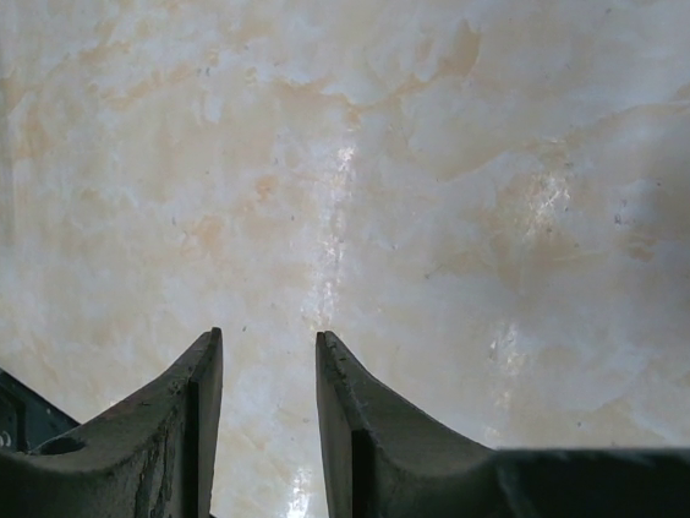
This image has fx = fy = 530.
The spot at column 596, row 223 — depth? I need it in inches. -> 7.9 in
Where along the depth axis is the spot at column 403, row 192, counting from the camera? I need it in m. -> 0.236 m
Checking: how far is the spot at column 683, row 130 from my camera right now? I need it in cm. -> 18.7 cm
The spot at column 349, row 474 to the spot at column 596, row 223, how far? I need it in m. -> 0.156 m
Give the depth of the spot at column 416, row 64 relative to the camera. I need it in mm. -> 227 mm
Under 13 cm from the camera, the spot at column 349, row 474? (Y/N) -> Y
